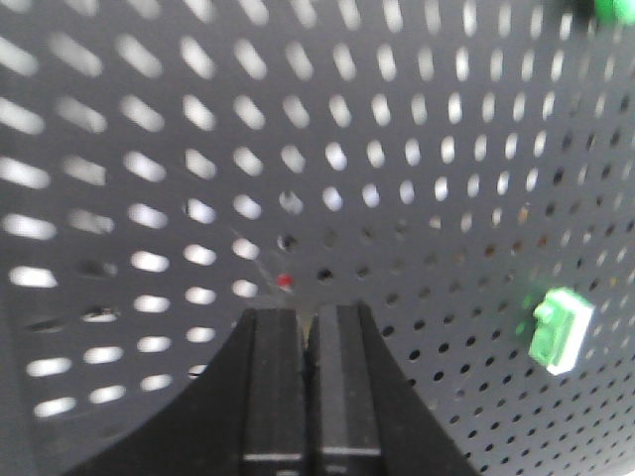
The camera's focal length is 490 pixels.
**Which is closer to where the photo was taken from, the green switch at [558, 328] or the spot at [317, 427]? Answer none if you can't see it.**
The spot at [317, 427].

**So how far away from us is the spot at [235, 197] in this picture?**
Roughly 16.1 centimeters.

